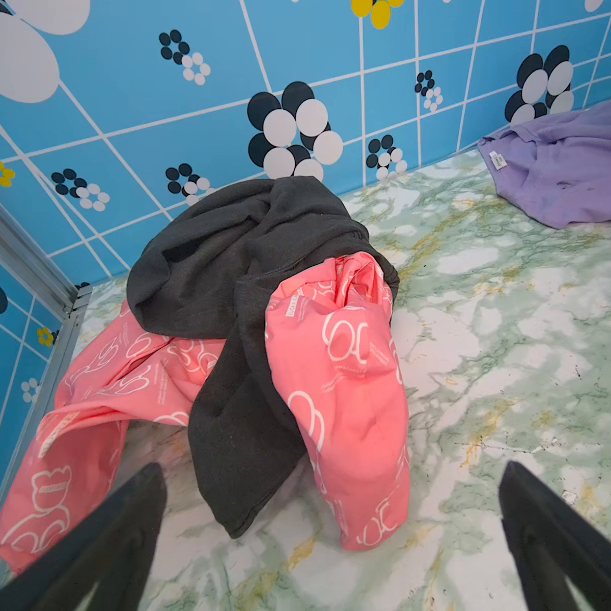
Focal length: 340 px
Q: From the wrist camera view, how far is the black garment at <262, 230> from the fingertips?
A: 31.0 cm
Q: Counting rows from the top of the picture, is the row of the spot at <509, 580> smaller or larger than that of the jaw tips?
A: larger
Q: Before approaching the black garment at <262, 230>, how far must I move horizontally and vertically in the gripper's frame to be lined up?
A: left 6.8 cm, down 3.1 cm
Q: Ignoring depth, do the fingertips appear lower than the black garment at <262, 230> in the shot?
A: yes
